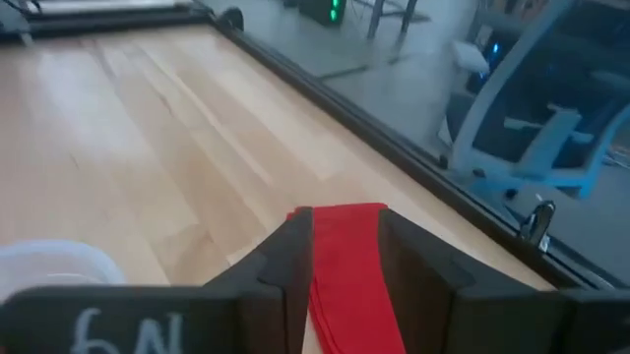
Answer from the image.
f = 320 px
**Camera-to-spot at pixel (29, 55) range? (Unit: mm) Leave out the unit.**
480

**distance from camera to the spot at pixel (320, 45)? (Unit: mm) Leave out the unit.**
3007

**Find the distance between the spot at pixel (509, 230) and the spot at pixel (334, 189). (Unit: mm) Leave out the unit.**
198

